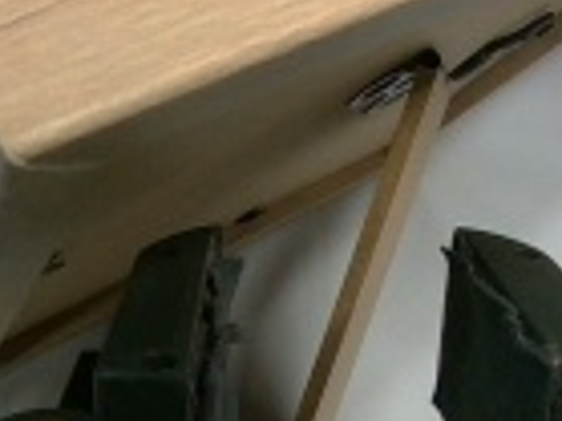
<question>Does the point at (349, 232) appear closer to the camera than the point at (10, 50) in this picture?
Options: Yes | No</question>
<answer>No</answer>
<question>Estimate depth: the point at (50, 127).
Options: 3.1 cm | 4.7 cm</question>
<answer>4.7 cm</answer>
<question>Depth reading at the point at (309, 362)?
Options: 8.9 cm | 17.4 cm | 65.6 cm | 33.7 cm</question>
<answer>17.4 cm</answer>
